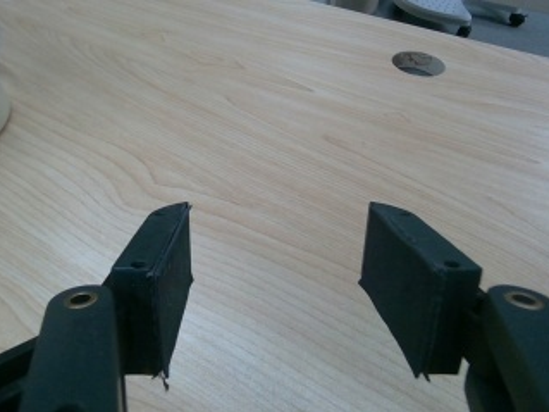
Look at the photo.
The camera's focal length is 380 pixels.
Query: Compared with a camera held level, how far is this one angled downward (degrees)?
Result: 48°.
